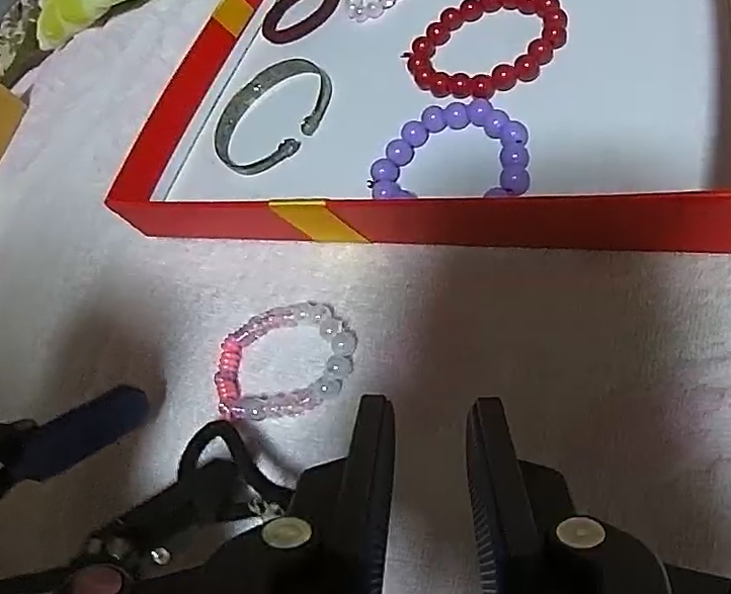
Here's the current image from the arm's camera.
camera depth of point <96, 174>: 14.4 inches
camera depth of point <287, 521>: 3.3 inches
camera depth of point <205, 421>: 8.9 inches
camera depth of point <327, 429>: 7.8 inches
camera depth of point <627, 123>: 7.3 inches
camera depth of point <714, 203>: 5.3 inches
